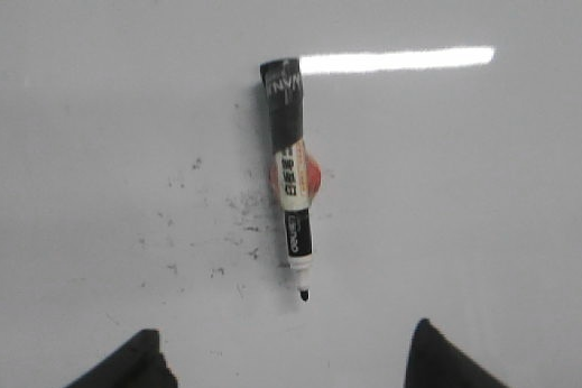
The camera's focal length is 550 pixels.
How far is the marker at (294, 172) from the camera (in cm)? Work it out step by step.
Actual span ≈ 11.5 cm
Endpoints: (278, 59), (309, 268)
Span in pixels = sqrt((309 - 278)^2 + (268 - 59)^2) = 211 px
Distance from the camera = focal length * actual span / span in pixels = 550 * 11.5 / 211 = 30.0 cm
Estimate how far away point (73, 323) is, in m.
0.34
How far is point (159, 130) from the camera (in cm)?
31.4
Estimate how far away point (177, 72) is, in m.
0.31
